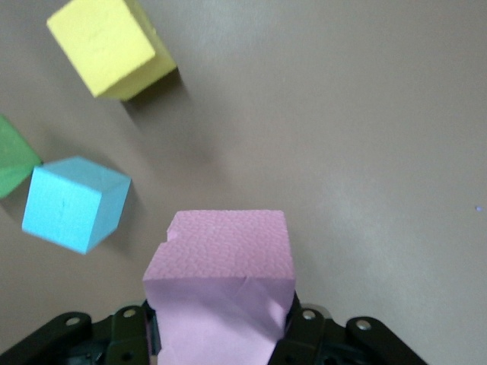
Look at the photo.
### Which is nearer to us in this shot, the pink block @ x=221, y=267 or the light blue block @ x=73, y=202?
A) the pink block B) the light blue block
A)

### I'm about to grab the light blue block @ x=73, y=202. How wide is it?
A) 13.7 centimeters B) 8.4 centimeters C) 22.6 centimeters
B)

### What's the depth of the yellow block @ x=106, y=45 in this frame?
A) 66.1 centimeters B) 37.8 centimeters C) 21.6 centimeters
C)

